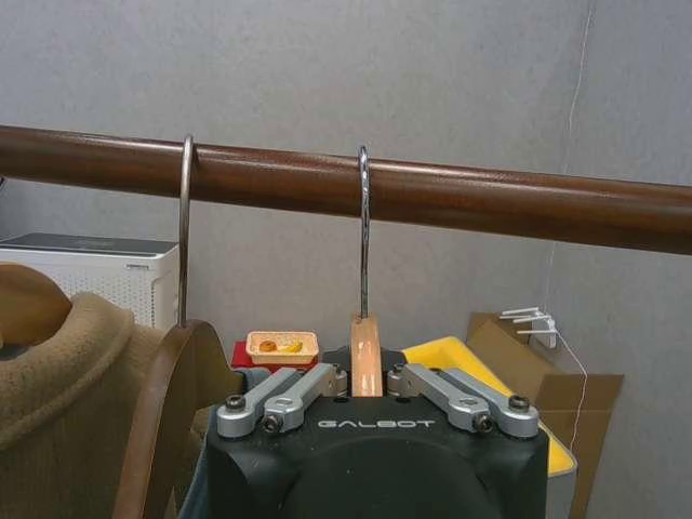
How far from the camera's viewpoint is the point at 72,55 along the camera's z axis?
918mm
